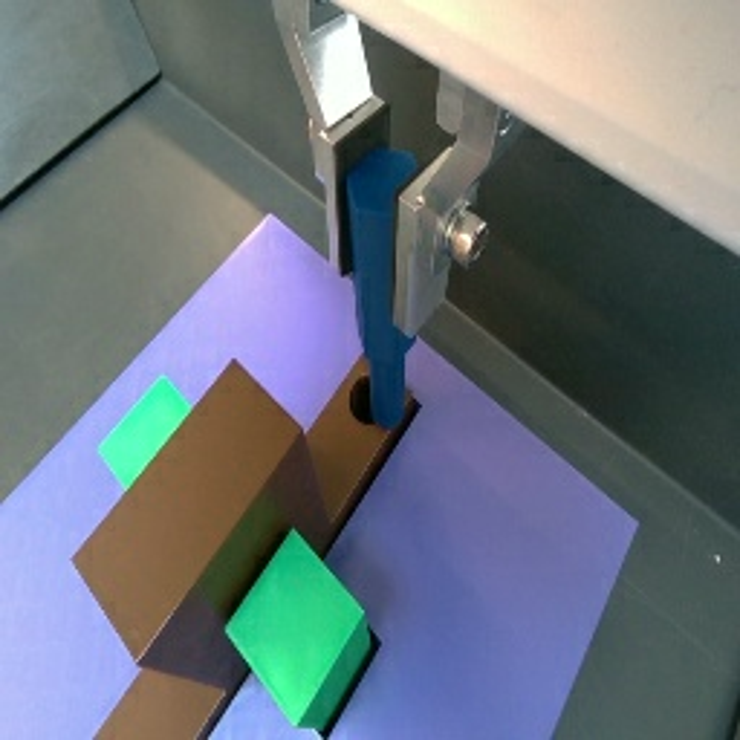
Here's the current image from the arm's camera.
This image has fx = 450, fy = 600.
Looking at point 27,409 and point 137,102, the one further back is point 137,102.
Of the pair point 252,628 and point 278,296, the one farther out is point 278,296.
Between point 261,342 and point 388,189, the one that lies farther from the camera is point 261,342.
From the lens, point 539,296 is about 26 cm away.
A string stretched from point 27,409 to point 261,342 would measure 18 cm.
